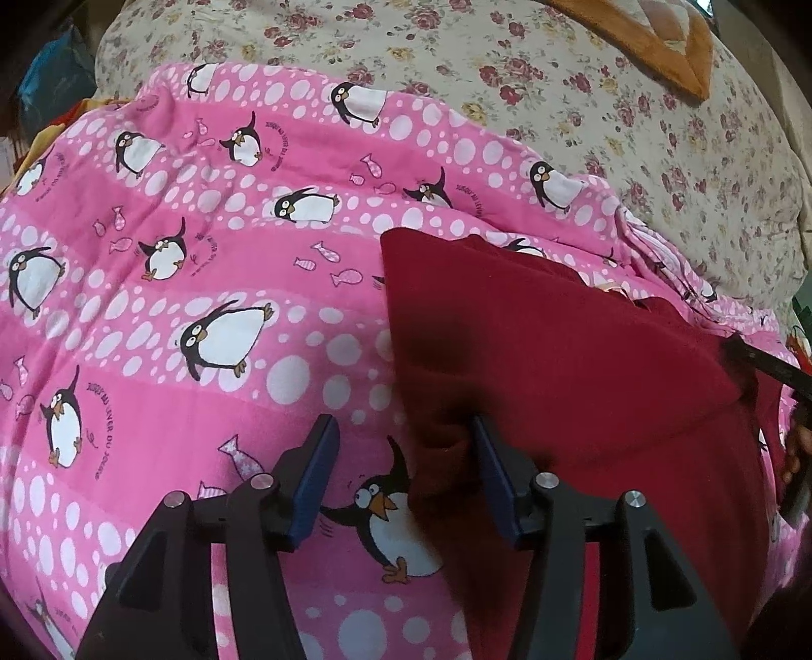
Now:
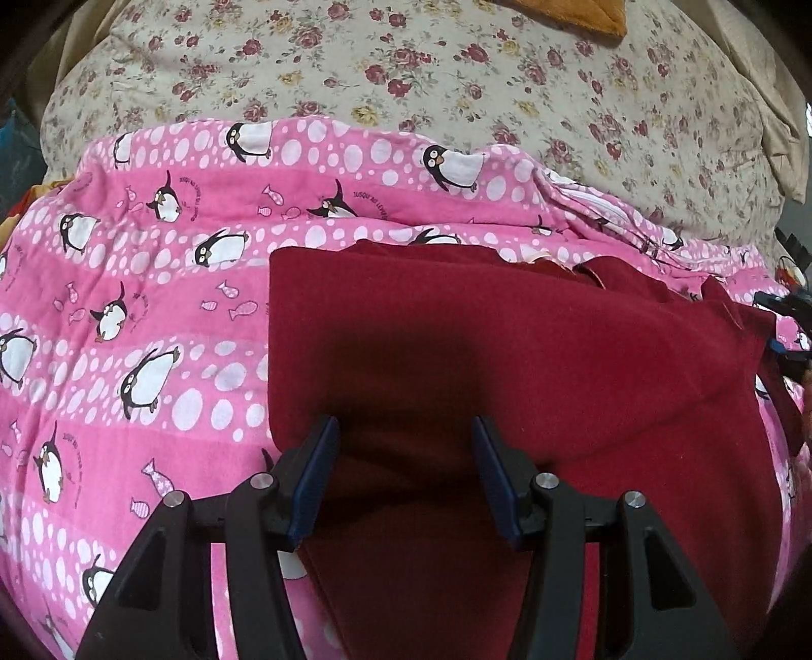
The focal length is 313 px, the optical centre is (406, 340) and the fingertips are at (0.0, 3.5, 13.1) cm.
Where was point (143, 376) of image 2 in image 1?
[218, 330]
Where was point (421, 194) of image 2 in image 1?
[518, 203]
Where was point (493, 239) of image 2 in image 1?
[571, 261]
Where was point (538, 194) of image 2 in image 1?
[615, 228]
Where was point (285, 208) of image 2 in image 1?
[381, 182]
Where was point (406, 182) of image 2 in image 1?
[508, 188]
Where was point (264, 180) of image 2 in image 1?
[365, 148]
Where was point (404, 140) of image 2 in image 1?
[517, 149]
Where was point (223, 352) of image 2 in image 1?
[330, 320]
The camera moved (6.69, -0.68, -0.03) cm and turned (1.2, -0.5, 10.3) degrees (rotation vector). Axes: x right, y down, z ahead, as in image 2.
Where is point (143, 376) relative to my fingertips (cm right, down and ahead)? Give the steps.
Match in image 1: (218, 330)
Lens distortion: too large to triangulate
Depth ≈ 14.0 cm
Right of the camera ≈ -16.1 cm
Down from the camera ≈ 2.2 cm
From the fingertips = (right, down, depth) − fingertips = (-16.1, 2.2, 14.0) − (0.0, 3.5, 13.1) = (-16.1, -1.3, 0.9) cm
Between the fingers? no
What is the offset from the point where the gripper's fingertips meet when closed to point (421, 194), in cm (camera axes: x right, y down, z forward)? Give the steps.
Match in image 1: (518, 203)
Lens distortion: too large to triangulate
Depth ≈ 24.8 cm
Right of the camera ≈ 1.3 cm
Down from the camera ≈ -12.5 cm
From the fingertips = (right, down, depth) − fingertips = (1.3, -12.5, 24.8) − (0.0, 3.5, 13.1) = (1.3, -16.0, 11.7) cm
Between the fingers? no
